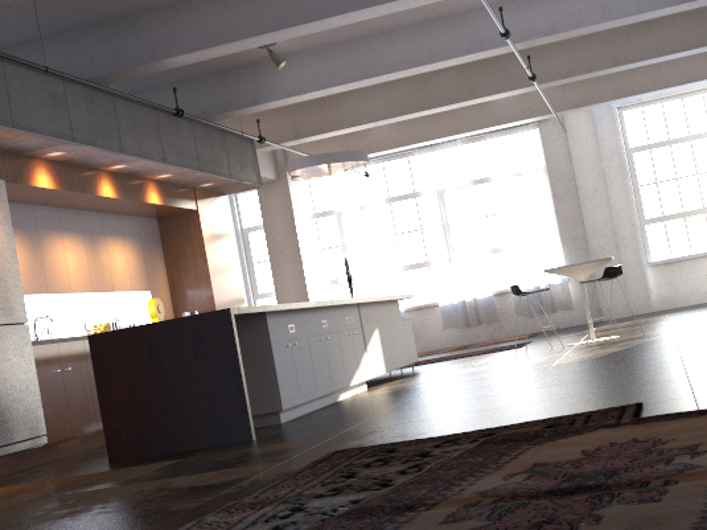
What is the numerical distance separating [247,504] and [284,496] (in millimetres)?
179

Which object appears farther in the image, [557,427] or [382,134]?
[382,134]

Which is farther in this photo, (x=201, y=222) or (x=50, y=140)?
(x=201, y=222)

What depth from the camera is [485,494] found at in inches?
152

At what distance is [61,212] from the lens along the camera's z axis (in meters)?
12.1

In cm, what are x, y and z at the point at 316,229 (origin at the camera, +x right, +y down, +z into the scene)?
(-72, -69, 2263)

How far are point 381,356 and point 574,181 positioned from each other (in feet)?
30.9

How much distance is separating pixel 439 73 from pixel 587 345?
4.92 meters

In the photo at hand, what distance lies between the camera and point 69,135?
10.3m

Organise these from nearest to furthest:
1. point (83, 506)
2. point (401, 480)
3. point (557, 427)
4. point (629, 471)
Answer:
1. point (629, 471)
2. point (401, 480)
3. point (557, 427)
4. point (83, 506)

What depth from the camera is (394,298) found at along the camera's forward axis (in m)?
13.7

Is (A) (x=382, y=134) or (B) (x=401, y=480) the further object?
(A) (x=382, y=134)

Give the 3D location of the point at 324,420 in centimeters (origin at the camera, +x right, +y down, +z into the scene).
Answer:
(-22, 120, 897)

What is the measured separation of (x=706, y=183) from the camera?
21007 mm

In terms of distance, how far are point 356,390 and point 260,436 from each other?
347 cm

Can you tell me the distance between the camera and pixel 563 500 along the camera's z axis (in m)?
3.49

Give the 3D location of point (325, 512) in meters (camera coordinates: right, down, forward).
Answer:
(-0.10, 0.88, 4.16)

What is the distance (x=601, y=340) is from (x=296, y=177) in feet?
13.9

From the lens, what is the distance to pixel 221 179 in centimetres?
1405

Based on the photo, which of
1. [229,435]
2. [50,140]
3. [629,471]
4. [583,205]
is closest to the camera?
[629,471]

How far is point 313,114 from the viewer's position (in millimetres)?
16697

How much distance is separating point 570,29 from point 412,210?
9.41 meters

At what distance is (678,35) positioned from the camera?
15463 millimetres
